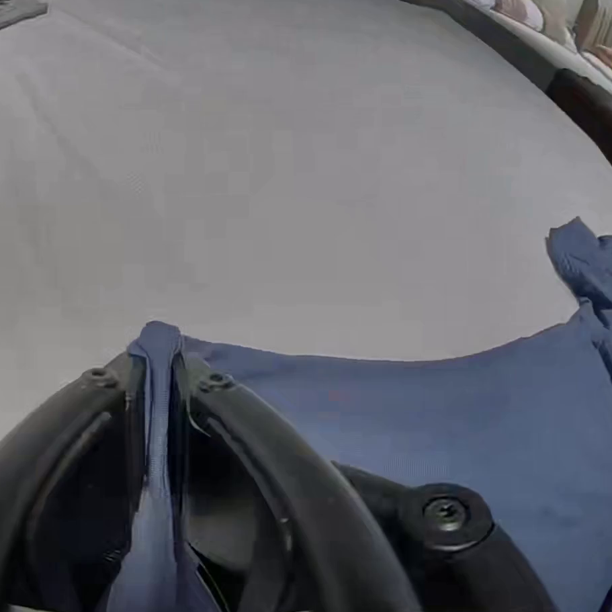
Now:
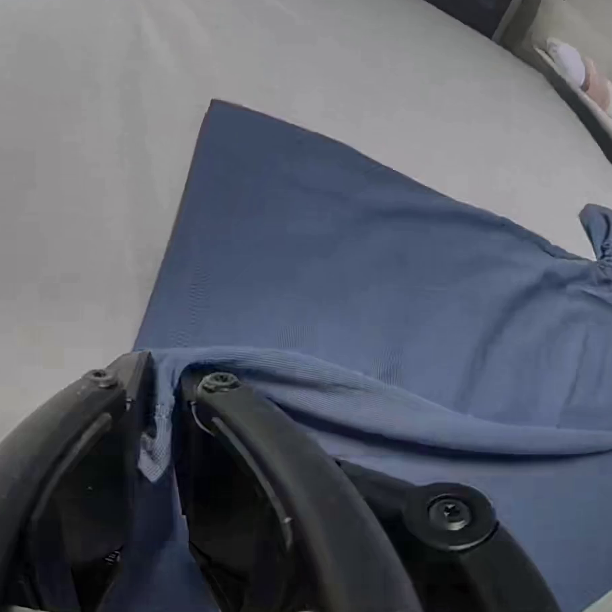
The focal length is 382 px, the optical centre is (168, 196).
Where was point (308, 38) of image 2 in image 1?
[145, 78]
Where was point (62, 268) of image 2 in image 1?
out of view
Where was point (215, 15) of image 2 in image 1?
[48, 85]
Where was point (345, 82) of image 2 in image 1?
[178, 119]
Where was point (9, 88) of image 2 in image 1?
out of view
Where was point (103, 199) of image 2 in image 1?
out of view
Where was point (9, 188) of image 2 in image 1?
out of view
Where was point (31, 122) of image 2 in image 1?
out of view
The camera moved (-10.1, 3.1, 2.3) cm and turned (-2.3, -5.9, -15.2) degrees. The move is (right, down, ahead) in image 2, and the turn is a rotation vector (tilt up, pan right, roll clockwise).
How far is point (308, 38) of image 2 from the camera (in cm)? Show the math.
In image 1: (145, 78)
Lens distortion: too large to triangulate
Estimated depth ≈ 38.2 cm
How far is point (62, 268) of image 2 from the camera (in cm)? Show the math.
In image 1: out of view, so can't triangulate
Estimated depth ≈ 15.9 cm
